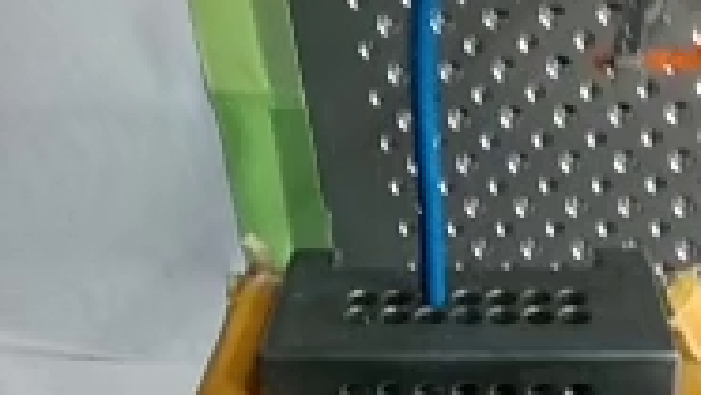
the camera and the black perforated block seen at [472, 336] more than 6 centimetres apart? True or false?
True
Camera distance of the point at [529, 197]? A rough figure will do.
About 43 centimetres from the camera.
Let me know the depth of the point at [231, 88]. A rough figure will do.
About 44 centimetres.
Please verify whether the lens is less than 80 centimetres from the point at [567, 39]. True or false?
True
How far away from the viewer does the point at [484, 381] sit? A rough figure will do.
I'd say 11 centimetres.
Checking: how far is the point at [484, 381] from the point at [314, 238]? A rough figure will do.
Estimated: 37 centimetres.
